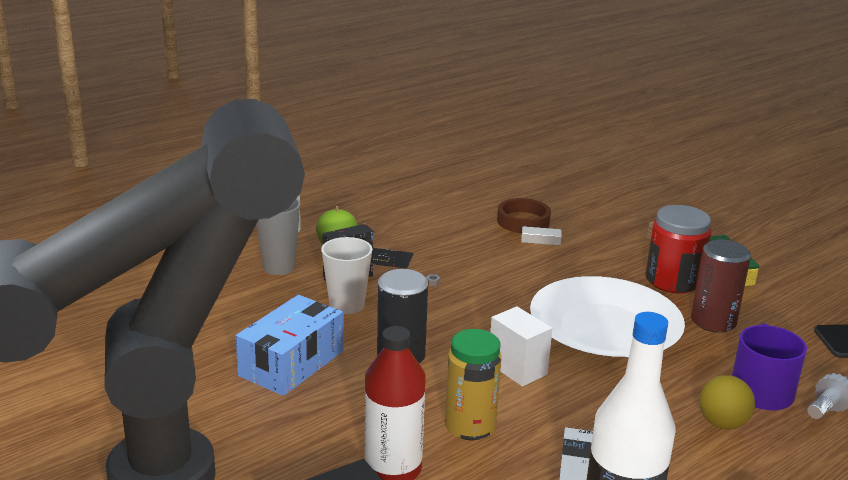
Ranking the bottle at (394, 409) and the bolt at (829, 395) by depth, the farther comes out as the bolt.
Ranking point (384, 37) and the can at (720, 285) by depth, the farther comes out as point (384, 37).
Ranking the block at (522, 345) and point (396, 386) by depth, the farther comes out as the block at (522, 345).
